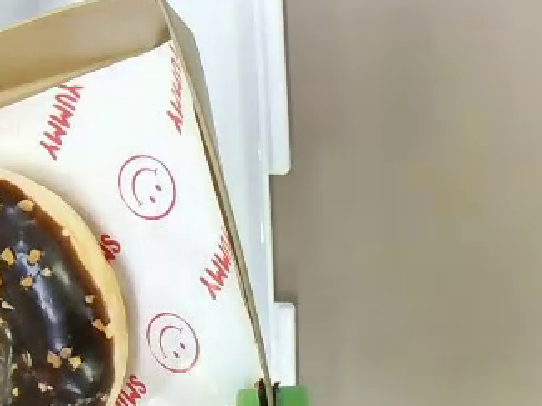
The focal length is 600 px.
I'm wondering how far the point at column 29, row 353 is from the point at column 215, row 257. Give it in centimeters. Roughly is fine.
Around 5cm.

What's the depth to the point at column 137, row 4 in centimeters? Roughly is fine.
Around 13cm.

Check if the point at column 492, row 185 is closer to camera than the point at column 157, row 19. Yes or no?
No.

